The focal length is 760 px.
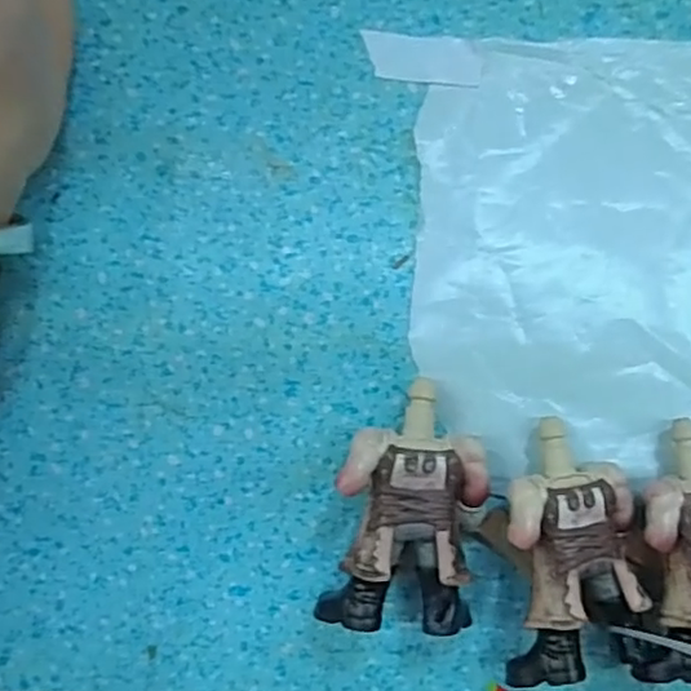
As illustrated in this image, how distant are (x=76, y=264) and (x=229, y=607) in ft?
0.316

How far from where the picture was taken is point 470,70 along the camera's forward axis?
19.4 cm

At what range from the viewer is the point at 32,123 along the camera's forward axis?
16.9 cm

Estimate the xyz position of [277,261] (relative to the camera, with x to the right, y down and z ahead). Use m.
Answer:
(-0.017, -0.021, 0.199)

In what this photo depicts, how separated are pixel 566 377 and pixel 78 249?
129mm

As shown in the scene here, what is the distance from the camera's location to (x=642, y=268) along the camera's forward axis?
191 mm

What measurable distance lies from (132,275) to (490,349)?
0.306 ft

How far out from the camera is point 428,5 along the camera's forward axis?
19.6cm

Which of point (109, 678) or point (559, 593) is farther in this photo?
point (109, 678)

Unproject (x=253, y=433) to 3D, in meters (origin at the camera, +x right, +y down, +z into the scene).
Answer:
(-0.023, 0.023, 0.198)

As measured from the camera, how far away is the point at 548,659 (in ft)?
0.559

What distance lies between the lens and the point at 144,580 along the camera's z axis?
7.92 inches

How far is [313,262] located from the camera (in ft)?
0.652

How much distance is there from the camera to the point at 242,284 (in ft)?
0.656

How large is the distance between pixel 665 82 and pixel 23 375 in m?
0.181

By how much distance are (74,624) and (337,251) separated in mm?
118

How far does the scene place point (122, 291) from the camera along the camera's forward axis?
202 millimetres

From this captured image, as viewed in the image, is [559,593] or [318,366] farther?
[318,366]

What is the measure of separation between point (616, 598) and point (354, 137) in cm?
13.2

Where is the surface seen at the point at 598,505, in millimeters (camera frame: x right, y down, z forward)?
(61, 38, 175)

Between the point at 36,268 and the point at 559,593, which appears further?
the point at 36,268
